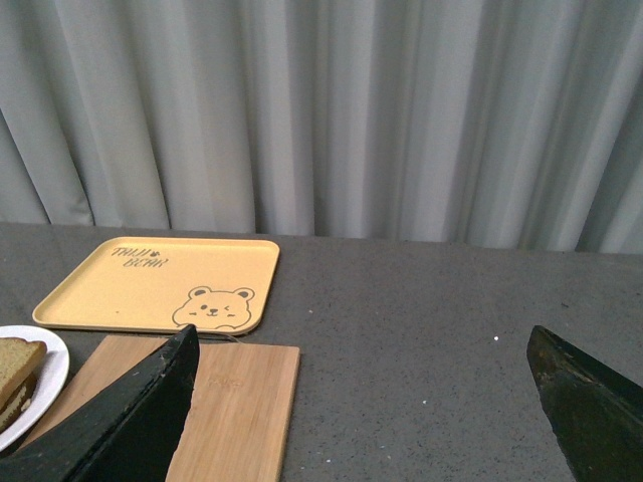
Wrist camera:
So how far away from us is the point at (556,118) in this picture?
Answer:
608mm
I want the one farther from the camera, the point at (612,90) or the point at (204,432).
Answer:
the point at (612,90)
Find the depth of the point at (564,34).
Answer:
533mm
